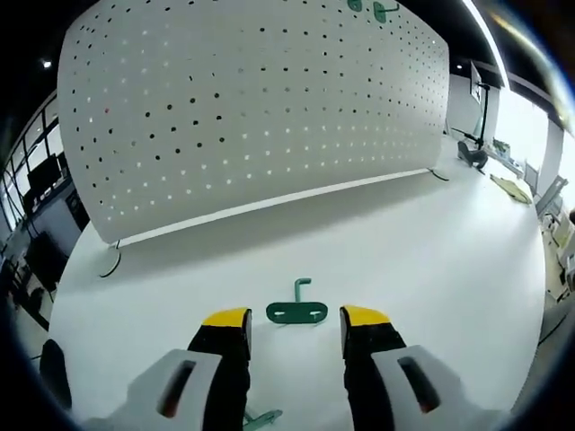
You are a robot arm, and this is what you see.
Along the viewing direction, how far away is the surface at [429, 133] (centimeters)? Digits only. 31.1
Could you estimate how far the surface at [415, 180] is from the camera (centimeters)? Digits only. 33.8
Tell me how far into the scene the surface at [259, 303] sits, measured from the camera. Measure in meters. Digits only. 0.147
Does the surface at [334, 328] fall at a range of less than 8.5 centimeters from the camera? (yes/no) no
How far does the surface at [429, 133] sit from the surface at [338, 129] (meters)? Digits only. 0.269
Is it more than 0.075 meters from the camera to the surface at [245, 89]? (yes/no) yes
